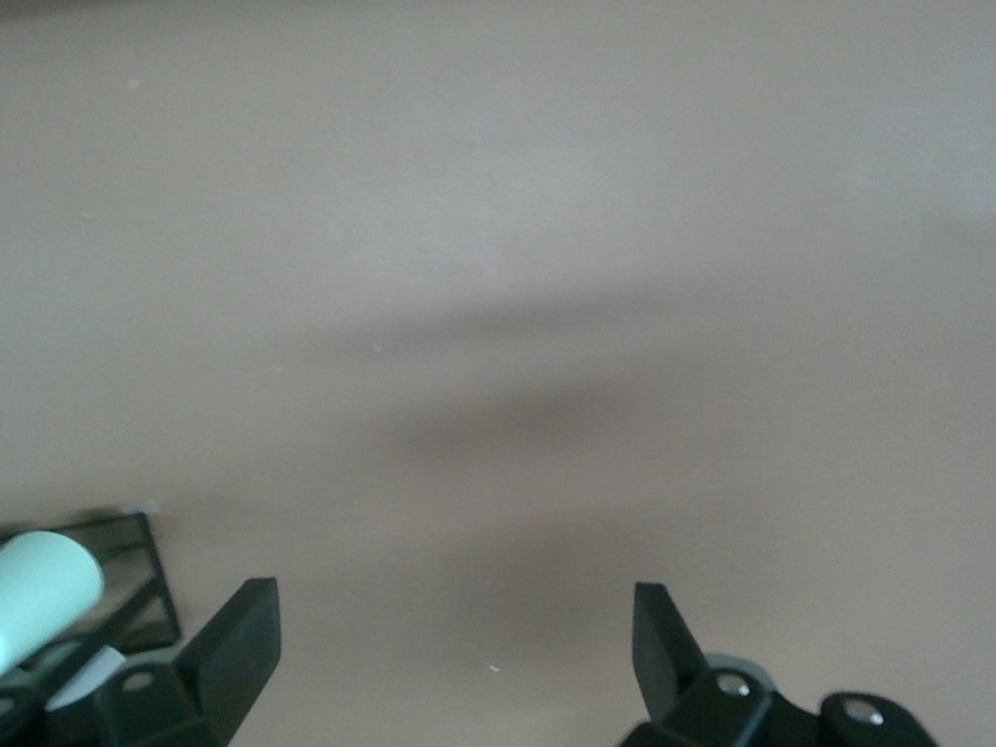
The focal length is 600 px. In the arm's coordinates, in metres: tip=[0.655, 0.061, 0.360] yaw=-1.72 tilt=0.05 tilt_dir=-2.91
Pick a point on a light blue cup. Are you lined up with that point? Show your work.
Light blue cup: pixel (50, 575)
Where the gripper would land: (477, 377)
Error right in the image ≈ -0.309 m
Error up in the image ≈ -0.121 m
Image right, in the arm's axes = (cos(yaw), sin(yaw)) = (cos(-1.72), sin(-1.72)) = (-0.149, -0.989)
Image up, in the arm's axes = (-sin(yaw), cos(yaw)) = (0.989, -0.149)
Move = error right × image right + error up × image up = -0.309 × (-0.149, -0.989) + (-0.121) × (0.989, -0.149) = (-0.074, 0.324) m
New position = tip + move = (0.655, 0.061) + (-0.074, 0.324) = (0.581, 0.385) m
Distance to move = √((-0.074)² + 0.324²) = 0.332 m
Lined up (within 0.02 m)? 0.332 ≥ 0.02, so no
